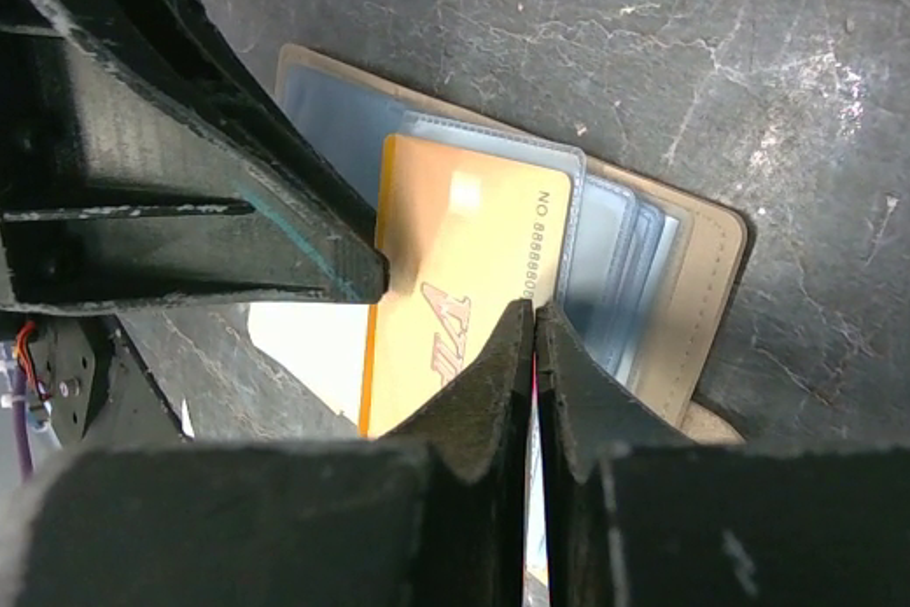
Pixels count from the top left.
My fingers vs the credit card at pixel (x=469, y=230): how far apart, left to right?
Left by 1.5 centimetres.

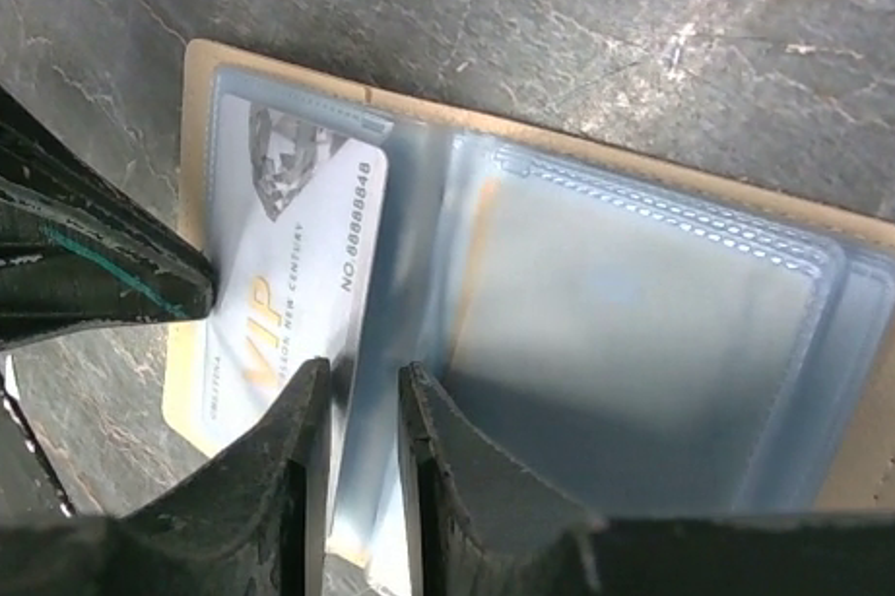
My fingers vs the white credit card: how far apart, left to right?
Left by 1.3 centimetres.

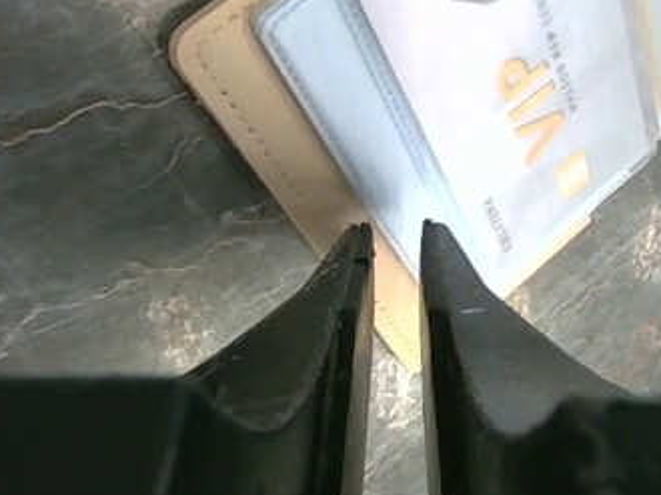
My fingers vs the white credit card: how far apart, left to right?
Right by 1.8 centimetres.

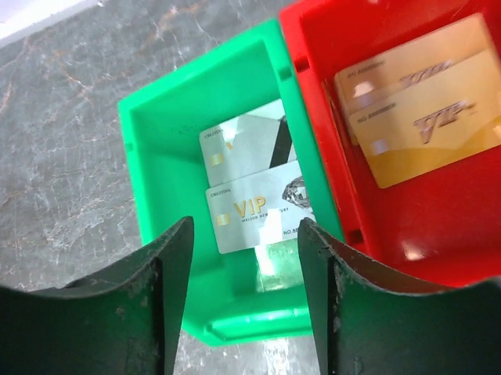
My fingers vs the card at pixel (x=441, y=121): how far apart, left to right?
Right by 12.1 centimetres.

